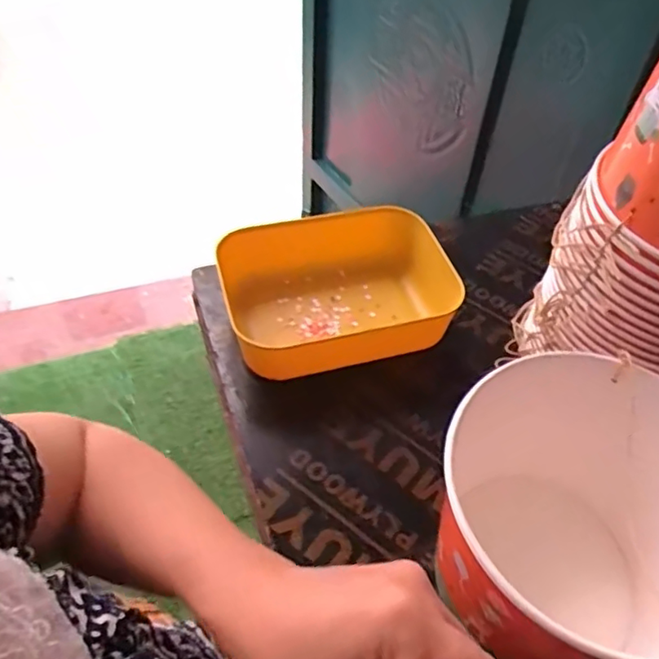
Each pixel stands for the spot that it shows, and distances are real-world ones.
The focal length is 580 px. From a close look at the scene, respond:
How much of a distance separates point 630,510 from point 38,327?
1.61 meters

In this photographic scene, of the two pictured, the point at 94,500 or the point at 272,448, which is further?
the point at 272,448

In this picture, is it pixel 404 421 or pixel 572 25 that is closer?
pixel 404 421

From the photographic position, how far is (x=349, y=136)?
4.142 ft

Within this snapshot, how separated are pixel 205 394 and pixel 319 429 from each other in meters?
1.08

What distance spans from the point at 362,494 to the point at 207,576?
15.6 cm

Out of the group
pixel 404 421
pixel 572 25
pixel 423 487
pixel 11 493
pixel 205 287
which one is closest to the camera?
pixel 11 493

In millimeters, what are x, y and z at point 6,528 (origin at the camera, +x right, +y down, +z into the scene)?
(-157, 97, 294)

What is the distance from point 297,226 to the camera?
0.53 metres

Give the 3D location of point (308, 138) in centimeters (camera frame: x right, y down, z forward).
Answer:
(-4.6, -44.0, 135.4)

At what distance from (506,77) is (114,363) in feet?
3.75

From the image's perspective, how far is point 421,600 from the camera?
0.23 meters

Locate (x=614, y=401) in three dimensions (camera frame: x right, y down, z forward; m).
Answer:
(0.174, 0.045, 0.343)

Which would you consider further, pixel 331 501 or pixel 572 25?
pixel 572 25

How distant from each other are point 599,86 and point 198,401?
43.16 inches

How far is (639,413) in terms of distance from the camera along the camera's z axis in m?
0.34

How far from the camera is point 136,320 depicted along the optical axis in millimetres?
1652

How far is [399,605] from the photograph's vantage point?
22.2 cm

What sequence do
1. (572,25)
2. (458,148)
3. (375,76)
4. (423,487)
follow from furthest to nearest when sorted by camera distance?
(375,76) → (458,148) → (572,25) → (423,487)

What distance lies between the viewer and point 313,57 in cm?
121.7

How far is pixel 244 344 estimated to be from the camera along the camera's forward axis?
0.43 meters

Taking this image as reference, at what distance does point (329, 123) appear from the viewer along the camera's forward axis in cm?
125.3

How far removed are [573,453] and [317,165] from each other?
42.44 inches
